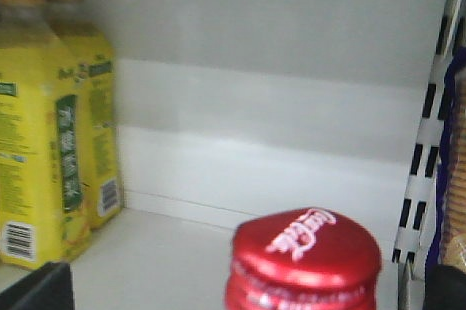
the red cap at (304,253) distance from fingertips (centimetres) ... 4
